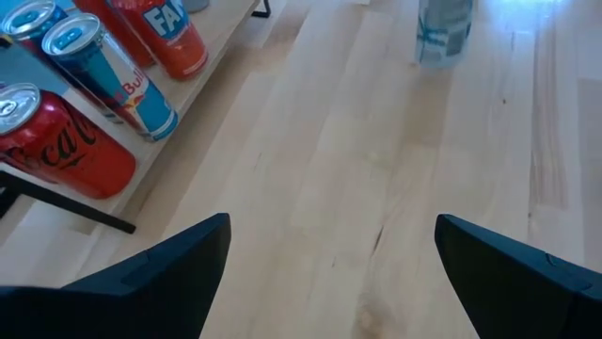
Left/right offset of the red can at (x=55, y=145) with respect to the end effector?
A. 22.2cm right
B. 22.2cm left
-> B
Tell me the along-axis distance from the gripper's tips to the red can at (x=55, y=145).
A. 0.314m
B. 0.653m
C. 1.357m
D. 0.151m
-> D
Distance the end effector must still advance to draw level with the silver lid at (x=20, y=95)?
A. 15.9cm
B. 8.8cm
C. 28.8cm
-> A
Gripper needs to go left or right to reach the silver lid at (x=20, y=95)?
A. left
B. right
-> A
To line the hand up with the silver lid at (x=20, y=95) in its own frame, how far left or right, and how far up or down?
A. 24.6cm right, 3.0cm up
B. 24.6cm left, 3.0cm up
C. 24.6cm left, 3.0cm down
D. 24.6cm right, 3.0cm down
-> B
